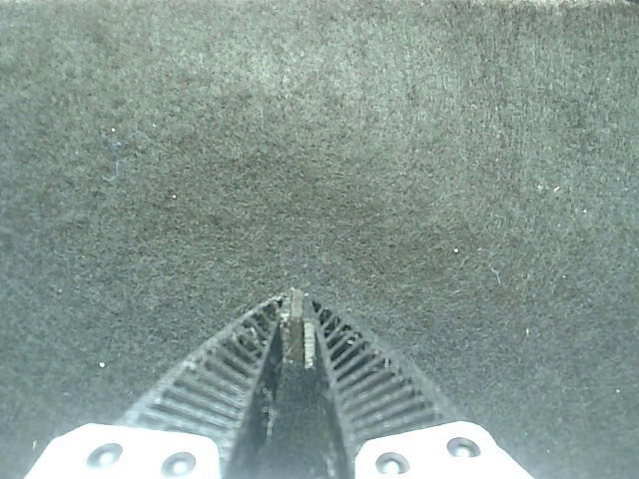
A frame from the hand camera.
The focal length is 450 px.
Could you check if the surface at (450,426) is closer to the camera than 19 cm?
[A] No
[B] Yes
[B]

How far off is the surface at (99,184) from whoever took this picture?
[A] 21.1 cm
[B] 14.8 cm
[B]

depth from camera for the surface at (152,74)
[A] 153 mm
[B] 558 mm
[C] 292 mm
[A]

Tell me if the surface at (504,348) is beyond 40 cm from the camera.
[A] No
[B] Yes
[A]

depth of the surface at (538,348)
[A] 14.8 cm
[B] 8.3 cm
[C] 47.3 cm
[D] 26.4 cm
[A]

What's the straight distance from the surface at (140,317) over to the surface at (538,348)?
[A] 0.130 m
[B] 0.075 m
[A]

